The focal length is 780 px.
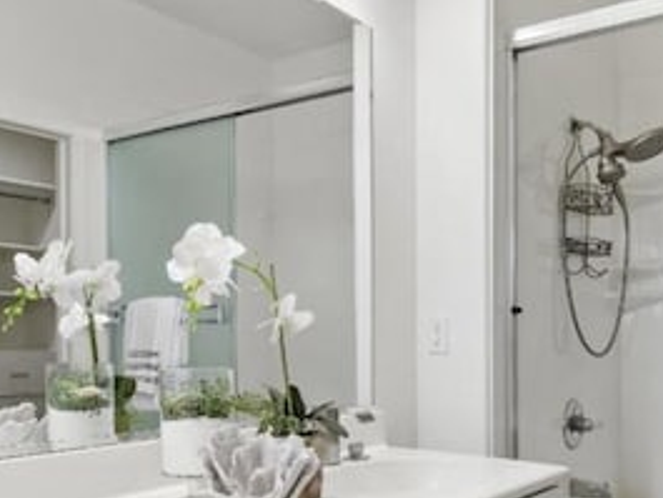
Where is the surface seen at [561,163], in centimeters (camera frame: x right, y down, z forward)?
(77, -28, 257)

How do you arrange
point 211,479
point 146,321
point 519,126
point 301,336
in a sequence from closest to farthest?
point 211,479
point 146,321
point 301,336
point 519,126

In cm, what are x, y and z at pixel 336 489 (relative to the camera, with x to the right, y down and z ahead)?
(1, 48, 153)

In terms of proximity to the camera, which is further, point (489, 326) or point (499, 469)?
point (489, 326)

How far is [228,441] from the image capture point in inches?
47.6

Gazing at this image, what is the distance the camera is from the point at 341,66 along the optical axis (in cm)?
211

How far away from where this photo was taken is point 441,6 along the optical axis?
2.27 metres

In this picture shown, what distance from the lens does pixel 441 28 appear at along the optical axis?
2271 millimetres

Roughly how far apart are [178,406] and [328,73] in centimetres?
102

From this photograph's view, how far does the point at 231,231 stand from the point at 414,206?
2.22 feet

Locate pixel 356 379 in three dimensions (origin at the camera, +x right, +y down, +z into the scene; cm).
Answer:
(7, 35, 204)

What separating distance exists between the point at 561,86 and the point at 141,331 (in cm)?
167

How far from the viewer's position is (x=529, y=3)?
2444mm

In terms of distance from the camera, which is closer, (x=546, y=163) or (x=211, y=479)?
(x=211, y=479)

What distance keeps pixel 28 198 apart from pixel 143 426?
472 mm

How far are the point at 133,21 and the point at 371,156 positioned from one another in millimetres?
736

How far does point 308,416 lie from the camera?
4.97ft

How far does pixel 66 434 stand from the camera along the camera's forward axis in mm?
1403

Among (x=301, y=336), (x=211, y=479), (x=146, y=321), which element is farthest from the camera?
(x=301, y=336)

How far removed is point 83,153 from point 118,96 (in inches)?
5.9

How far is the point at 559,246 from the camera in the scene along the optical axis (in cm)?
251

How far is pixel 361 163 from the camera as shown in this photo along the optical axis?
213cm
